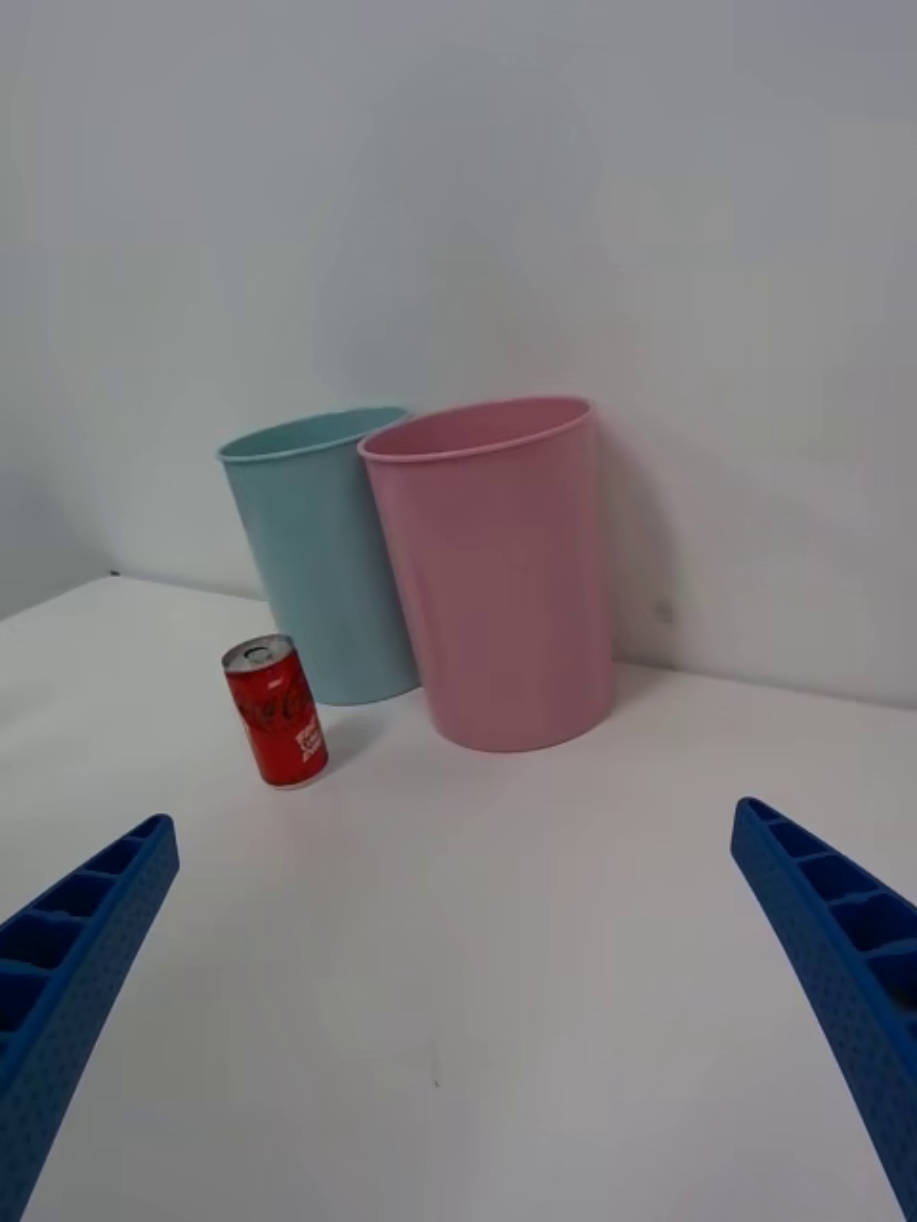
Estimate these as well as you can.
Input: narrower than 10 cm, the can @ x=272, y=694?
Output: yes
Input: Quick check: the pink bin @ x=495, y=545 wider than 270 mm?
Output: no
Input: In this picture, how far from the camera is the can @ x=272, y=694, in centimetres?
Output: Estimated at 51.5 cm.
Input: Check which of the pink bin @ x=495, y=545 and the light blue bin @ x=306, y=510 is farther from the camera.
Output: The light blue bin is further away.
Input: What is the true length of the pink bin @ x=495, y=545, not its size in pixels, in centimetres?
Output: 26.2 cm or so.
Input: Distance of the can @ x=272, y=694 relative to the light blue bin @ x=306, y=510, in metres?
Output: Somewhere around 0.144 m.
